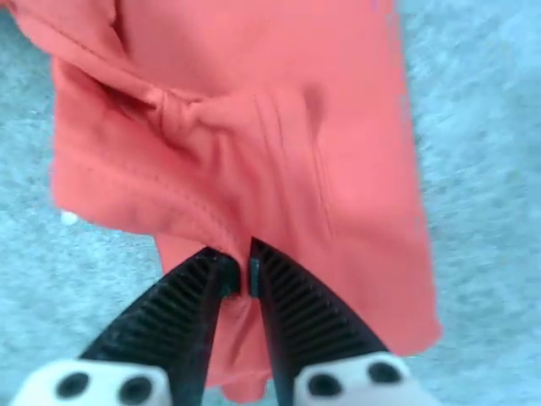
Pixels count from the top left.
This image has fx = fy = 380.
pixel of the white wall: white wall not found
pixel (482,273)–the red shirt at pixel (254,127) distance: 129 millimetres
pixel (57,222) depth value: 175 millimetres
distance from camera to pixel (259,97): 142 millimetres
